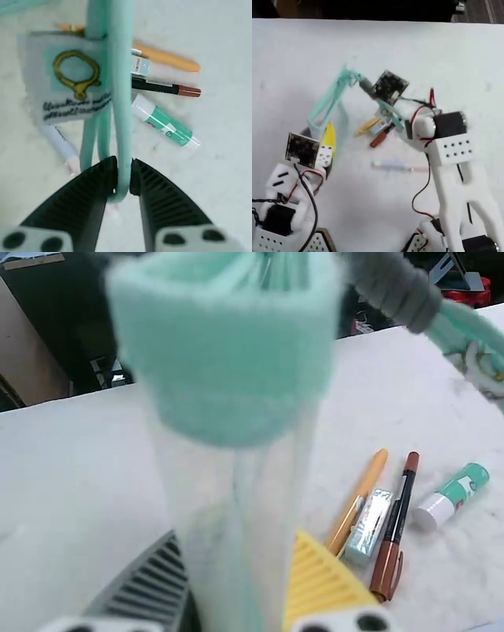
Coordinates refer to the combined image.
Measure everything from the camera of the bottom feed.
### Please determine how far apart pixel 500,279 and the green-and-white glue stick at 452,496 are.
186.5 centimetres

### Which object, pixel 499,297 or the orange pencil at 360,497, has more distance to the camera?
pixel 499,297

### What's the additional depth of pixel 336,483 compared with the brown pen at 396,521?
4.6 centimetres

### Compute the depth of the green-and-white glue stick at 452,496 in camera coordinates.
25.7 centimetres

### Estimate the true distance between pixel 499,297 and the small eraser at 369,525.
192.2 centimetres

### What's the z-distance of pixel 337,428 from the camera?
35.4 centimetres

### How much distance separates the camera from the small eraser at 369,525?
25.1 centimetres

